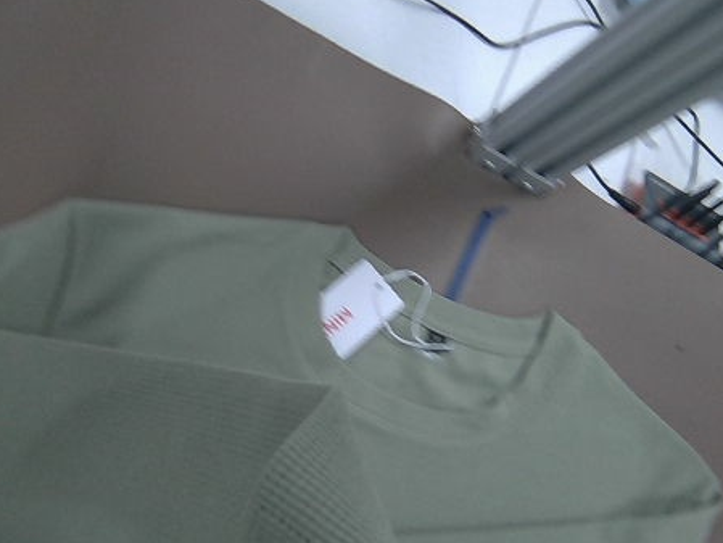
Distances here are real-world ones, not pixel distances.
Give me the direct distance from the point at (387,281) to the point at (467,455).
0.124 meters
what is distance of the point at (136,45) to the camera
0.467 meters
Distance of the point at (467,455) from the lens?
0.481 meters
